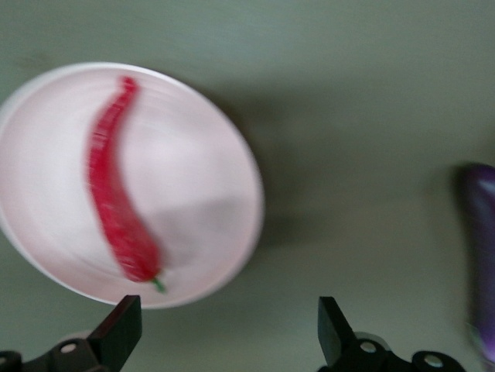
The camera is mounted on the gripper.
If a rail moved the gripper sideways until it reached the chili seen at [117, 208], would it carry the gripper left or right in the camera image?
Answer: left
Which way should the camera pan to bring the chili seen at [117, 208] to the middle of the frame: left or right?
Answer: left
